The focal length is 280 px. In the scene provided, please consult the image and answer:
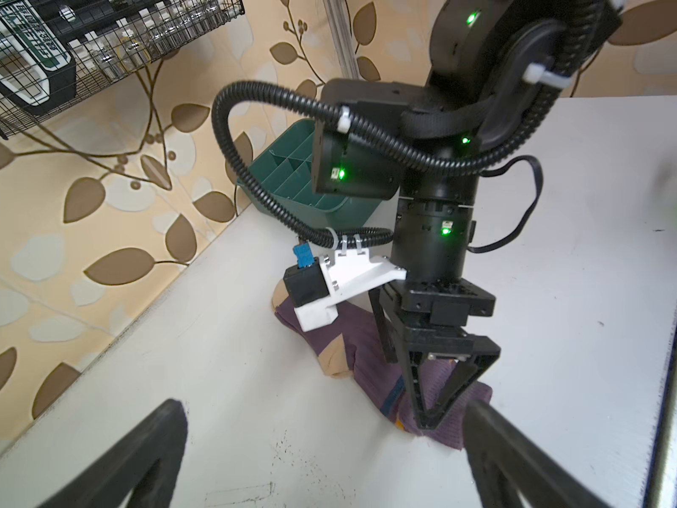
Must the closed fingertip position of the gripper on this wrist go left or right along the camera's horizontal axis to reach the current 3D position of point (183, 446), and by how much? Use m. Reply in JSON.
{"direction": "left", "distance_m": 0.046}

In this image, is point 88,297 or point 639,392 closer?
point 639,392

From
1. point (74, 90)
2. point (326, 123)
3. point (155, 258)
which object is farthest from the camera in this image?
point (155, 258)

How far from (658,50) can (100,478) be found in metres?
0.816

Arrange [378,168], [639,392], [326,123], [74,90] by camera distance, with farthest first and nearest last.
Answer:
[74,90] → [639,392] → [378,168] → [326,123]

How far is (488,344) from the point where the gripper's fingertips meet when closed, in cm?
14.2

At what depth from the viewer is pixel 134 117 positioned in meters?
0.496

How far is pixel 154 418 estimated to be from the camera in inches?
3.11

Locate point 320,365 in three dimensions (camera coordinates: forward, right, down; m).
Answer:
(0.378, -0.026, 0.139)

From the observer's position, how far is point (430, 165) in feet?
0.558

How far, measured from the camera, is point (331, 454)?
0.311 metres

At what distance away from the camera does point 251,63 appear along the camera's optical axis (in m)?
0.631

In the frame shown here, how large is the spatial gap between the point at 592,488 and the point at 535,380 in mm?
82

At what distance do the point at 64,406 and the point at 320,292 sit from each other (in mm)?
583

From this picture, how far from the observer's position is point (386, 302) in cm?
21.6

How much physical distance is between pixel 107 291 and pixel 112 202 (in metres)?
0.164

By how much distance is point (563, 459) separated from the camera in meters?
0.257

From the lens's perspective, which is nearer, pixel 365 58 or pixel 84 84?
pixel 84 84

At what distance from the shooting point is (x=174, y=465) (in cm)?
8.5

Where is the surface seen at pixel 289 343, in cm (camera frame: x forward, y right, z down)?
(41.3, -7.3, 12.3)

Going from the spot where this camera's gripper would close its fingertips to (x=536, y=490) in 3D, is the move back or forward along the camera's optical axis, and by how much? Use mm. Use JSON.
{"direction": "back", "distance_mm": 30}

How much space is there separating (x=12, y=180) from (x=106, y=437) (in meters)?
0.391

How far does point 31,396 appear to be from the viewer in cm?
49.1

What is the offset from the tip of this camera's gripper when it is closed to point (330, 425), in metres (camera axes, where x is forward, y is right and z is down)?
(0.235, -0.005, 0.135)

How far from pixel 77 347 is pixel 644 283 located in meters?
0.872

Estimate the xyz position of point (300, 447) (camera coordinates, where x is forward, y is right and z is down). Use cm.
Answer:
(32.4, -4.4, 20.8)

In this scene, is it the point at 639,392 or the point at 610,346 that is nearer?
the point at 639,392
